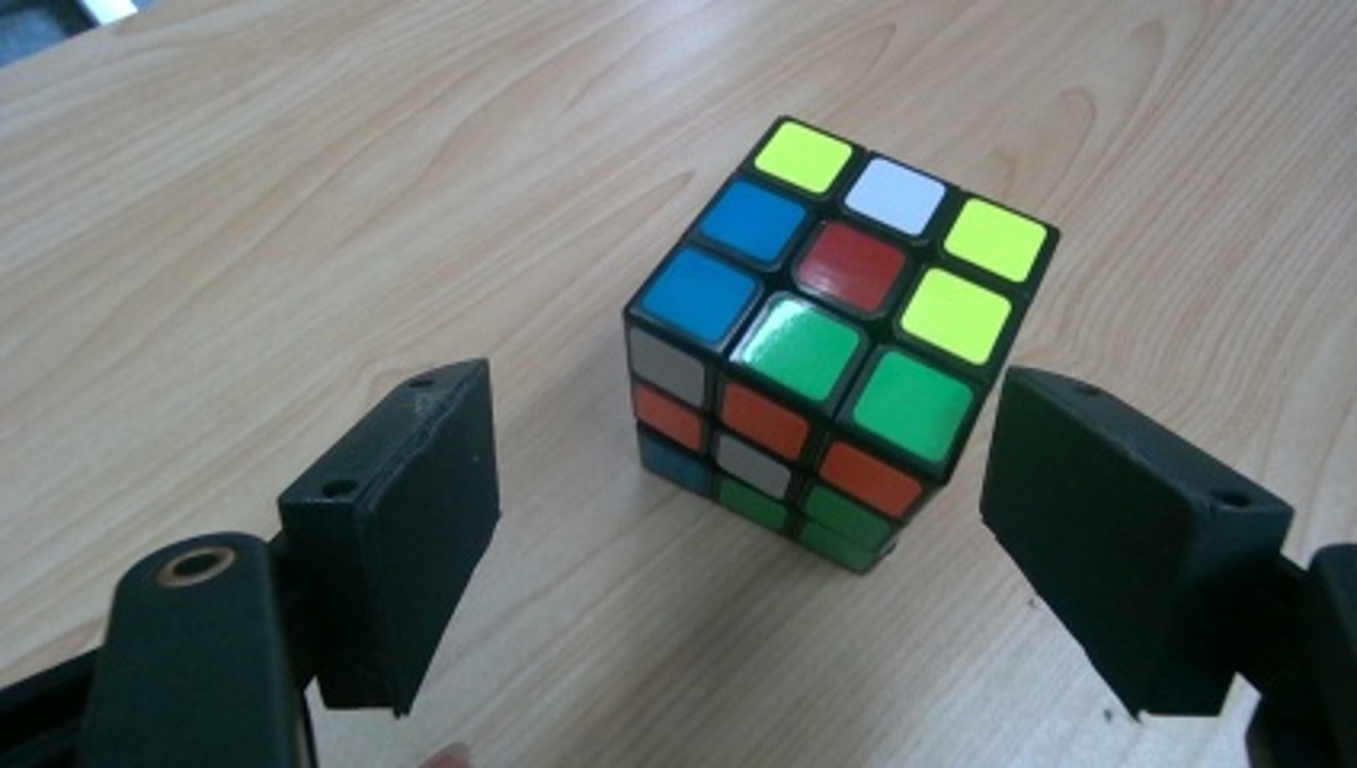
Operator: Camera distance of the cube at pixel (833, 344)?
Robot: That's 11.0 centimetres.
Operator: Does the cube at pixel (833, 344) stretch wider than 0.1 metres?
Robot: no
